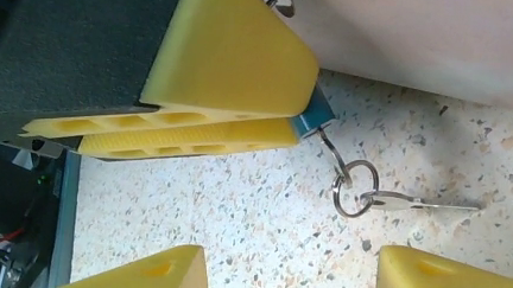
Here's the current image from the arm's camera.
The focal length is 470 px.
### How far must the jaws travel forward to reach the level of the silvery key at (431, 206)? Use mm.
36mm

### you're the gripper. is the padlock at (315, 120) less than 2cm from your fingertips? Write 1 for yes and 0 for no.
0

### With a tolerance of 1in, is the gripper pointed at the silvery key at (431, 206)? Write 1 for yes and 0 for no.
0

